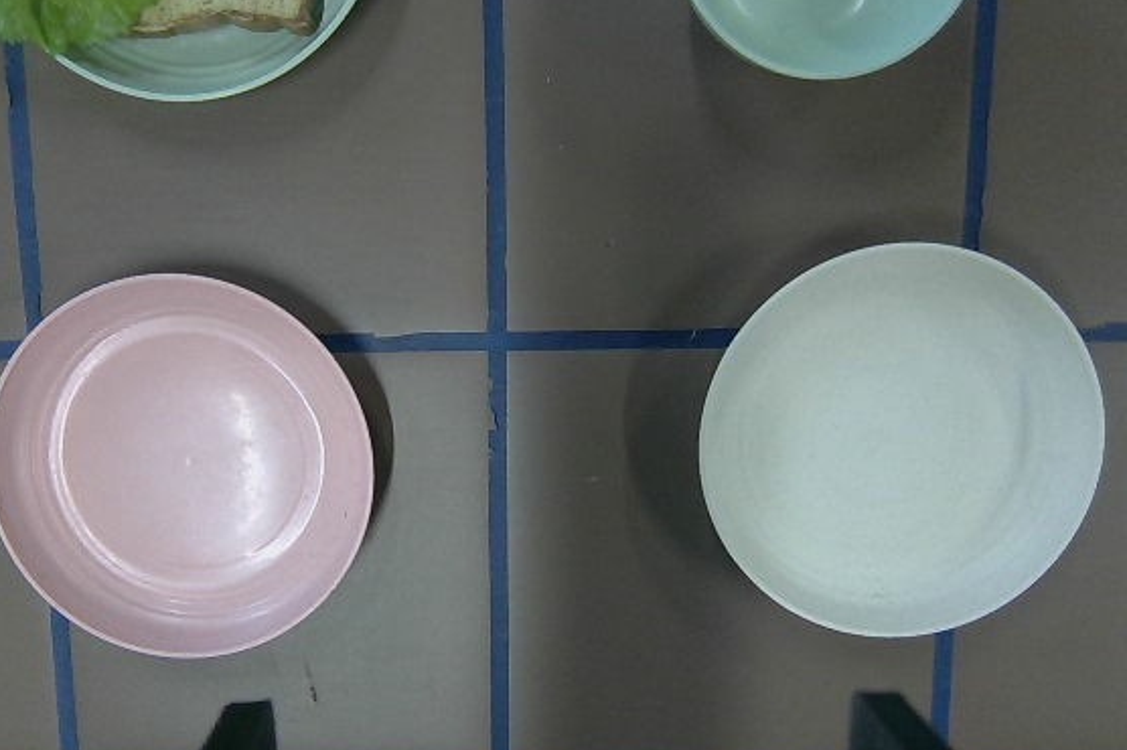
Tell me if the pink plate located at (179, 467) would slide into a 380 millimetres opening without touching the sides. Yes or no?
Yes.
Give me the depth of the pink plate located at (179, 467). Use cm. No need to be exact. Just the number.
50
